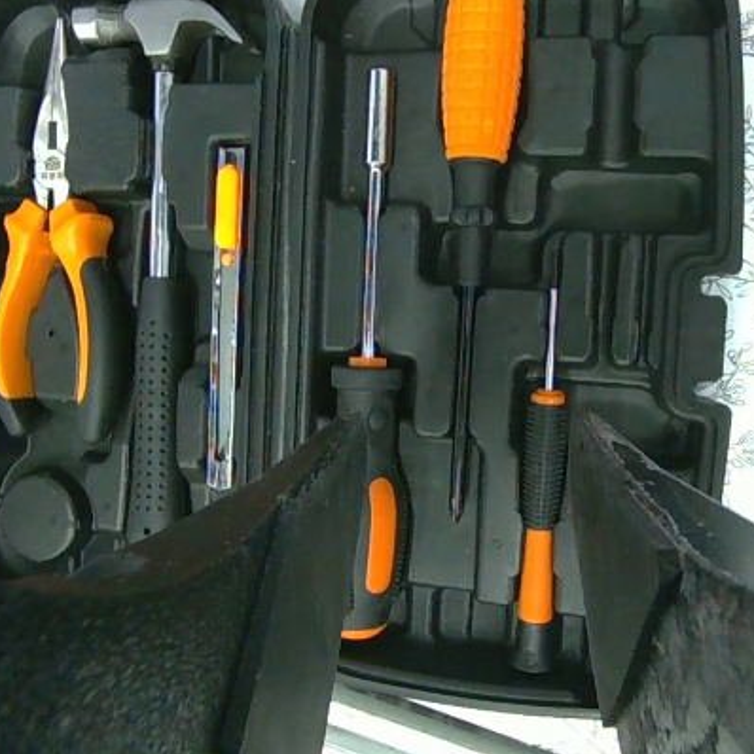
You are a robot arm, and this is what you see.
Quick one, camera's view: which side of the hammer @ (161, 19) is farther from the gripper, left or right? Left
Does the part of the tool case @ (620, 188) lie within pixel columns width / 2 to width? Yes
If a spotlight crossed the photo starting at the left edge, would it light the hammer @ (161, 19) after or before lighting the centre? Before
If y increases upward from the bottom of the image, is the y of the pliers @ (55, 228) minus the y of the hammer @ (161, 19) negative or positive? Negative
